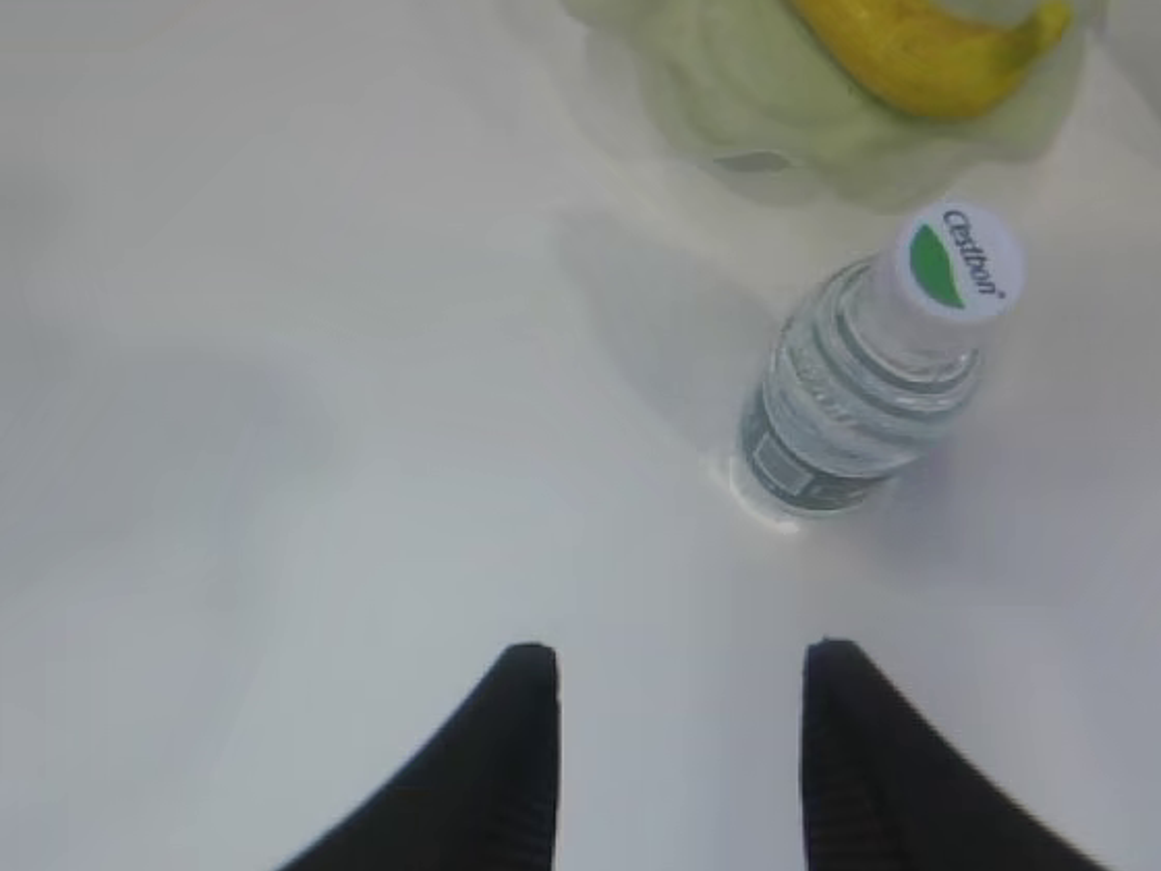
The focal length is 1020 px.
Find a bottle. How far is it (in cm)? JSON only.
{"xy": [873, 372], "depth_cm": 27.1}
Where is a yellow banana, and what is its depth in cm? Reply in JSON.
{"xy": [927, 61], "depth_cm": 40.4}
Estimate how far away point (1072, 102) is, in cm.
45.8
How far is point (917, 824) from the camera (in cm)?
8.0
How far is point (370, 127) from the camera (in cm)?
42.8
